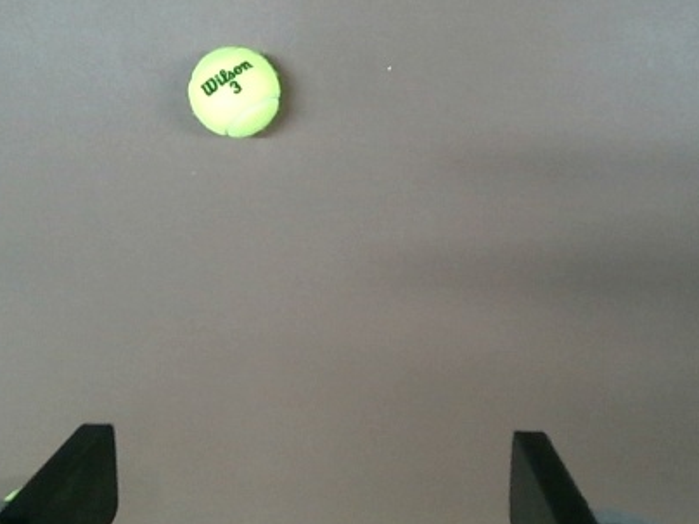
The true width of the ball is 6.9cm.
